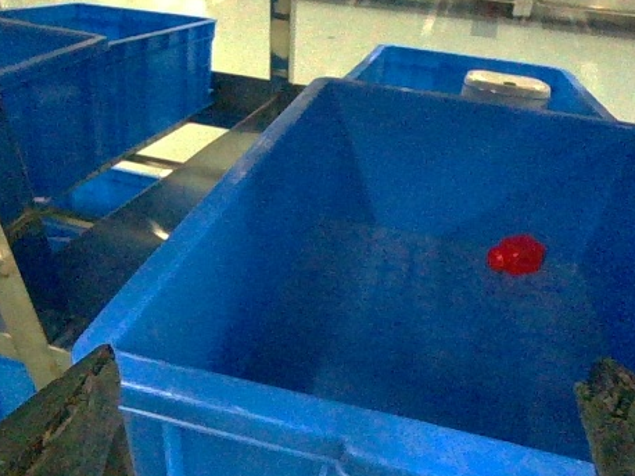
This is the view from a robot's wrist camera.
check: width of the red block at (519, 254) < 10 cm?
(A) Yes
(B) No
Answer: (A) Yes
Let me know the depth of the deep blue bin at (347, 447).
(A) 19 cm
(B) 13 cm
Answer: (A) 19 cm
